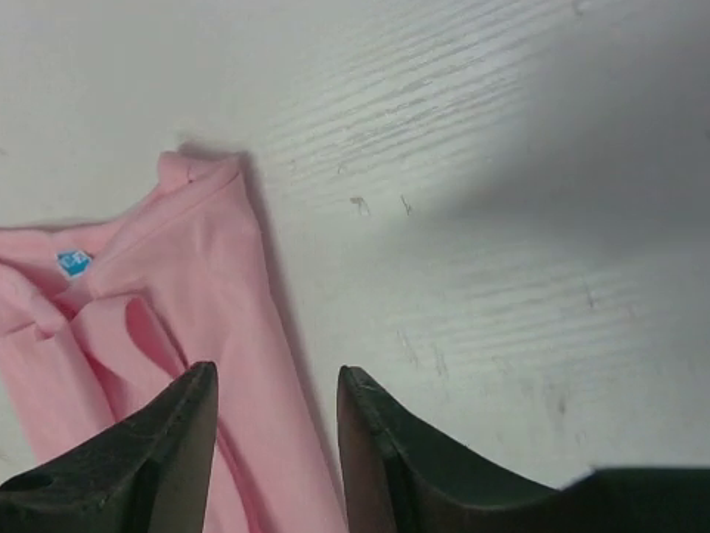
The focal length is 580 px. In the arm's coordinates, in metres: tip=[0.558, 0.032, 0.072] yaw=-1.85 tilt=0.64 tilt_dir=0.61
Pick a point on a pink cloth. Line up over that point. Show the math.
Pink cloth: at (170, 296)
Spot straight below the gripper: (373, 280)
Error right in the image ≈ -0.091 m
Error up in the image ≈ -0.030 m
Image right, in the arm's axes = (cos(yaw), sin(yaw)) = (cos(-1.85), sin(-1.85)) = (-0.276, -0.961)
Image up, in the arm's axes = (-sin(yaw), cos(yaw)) = (0.961, -0.276)
Move = error right × image right + error up × image up = -0.091 × (-0.276, -0.961) + (-0.030) × (0.961, -0.276) = (-0.004, 0.096) m
New position = tip + move = (0.558, 0.032) + (-0.004, 0.096) = (0.554, 0.128) m
Distance to move = √((-0.004)² + 0.096²) = 0.096 m
Lined up to begin with (within 0.02 m)? 0.096 ≥ 0.02, so no
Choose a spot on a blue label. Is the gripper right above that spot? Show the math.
Blue label: at (76, 260)
Spot straight below the gripper: (373, 280)
Error right in the image ≈ -0.150 m
Error up in the image ≈ -0.026 m (measured in the arm's xy plane; from this camera angle, the point appears above the landing spot)
Image right, in the arm's axes = (cos(yaw), sin(yaw)) = (cos(-1.85), sin(-1.85)) = (-0.276, -0.961)
Image up, in the arm's axes = (-sin(yaw), cos(yaw)) = (0.961, -0.276)
Move = error right × image right + error up × image up = -0.150 × (-0.276, -0.961) + (-0.026) × (0.961, -0.276) = (0.016, 0.151) m
New position = tip + move = (0.558, 0.032) + (0.016, 0.151) = (0.574, 0.183) m
Distance to move = √(0.016² + 0.151²) = 0.152 m
Lined up (within 0.02 m)? 0.152 ≥ 0.02, so no
